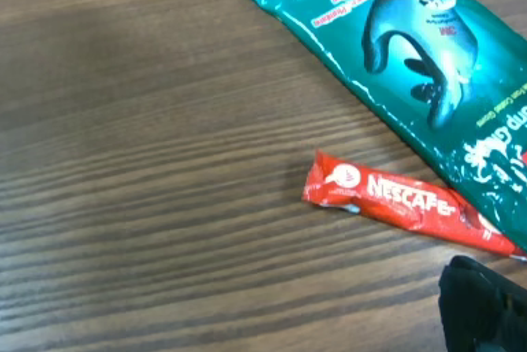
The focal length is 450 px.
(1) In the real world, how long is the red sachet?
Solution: Around 0.107 meters.
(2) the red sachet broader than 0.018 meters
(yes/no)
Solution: Yes.
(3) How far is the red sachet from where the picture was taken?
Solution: Around 0.245 meters.
